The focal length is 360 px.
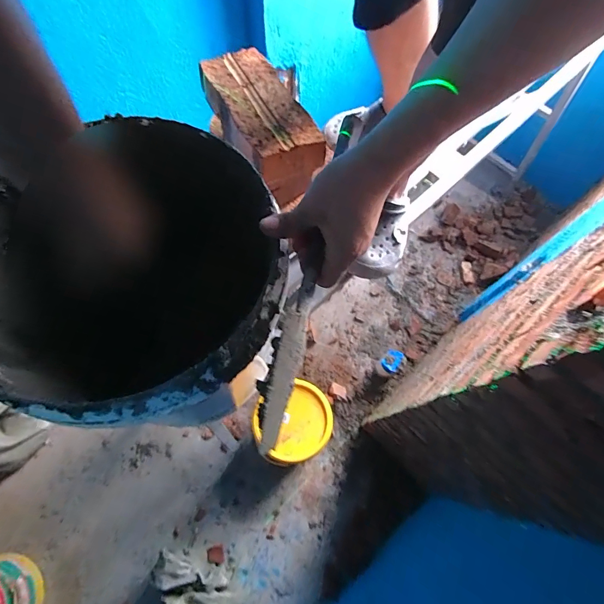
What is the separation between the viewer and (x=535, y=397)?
42.2 cm

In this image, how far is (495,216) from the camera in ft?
5.476

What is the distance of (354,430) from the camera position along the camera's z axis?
1325mm

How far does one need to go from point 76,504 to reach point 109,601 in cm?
31.8

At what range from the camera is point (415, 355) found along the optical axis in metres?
1.431

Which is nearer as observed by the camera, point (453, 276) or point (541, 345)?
point (541, 345)

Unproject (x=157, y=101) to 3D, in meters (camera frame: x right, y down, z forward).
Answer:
(-0.431, -0.598, 1.082)

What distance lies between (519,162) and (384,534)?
5.120 feet

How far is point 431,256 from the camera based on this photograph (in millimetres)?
1600

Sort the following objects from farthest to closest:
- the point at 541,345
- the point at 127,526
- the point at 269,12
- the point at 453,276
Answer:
the point at 453,276
the point at 127,526
the point at 269,12
the point at 541,345

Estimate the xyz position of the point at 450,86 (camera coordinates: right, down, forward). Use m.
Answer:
(0.108, -0.157, 0.264)

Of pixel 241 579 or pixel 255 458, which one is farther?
pixel 255 458

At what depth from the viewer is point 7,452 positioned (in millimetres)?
1157

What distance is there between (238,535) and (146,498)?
0.329 m

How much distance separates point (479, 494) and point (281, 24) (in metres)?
1.404

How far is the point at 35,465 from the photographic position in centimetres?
124.1

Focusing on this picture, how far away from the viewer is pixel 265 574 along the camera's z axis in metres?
1.168

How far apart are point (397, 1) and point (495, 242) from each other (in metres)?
1.357

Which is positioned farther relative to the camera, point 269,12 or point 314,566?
point 314,566

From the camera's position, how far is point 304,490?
1.263 meters

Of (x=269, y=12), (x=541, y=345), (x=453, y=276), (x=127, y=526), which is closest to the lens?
(x=541, y=345)

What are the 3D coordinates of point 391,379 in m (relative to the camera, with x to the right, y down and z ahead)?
(0.343, 0.297, 1.397)

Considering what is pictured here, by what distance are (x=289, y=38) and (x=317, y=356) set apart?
110.0cm
